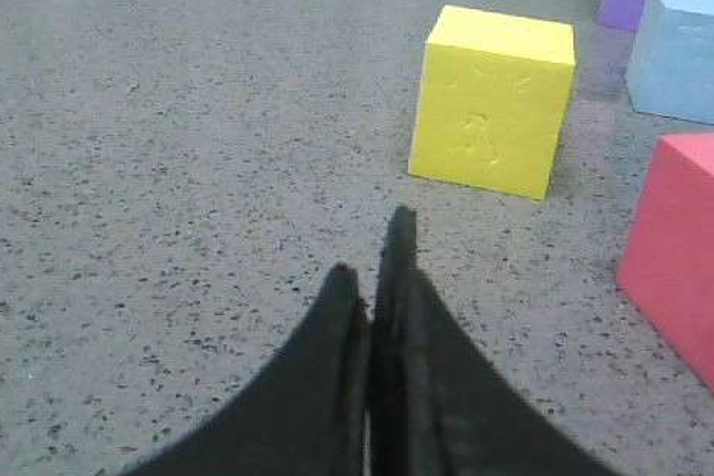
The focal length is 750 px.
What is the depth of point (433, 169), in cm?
32.4
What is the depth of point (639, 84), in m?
0.43
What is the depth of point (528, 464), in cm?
6.8
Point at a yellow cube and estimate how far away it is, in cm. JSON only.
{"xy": [493, 100], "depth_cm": 30.6}
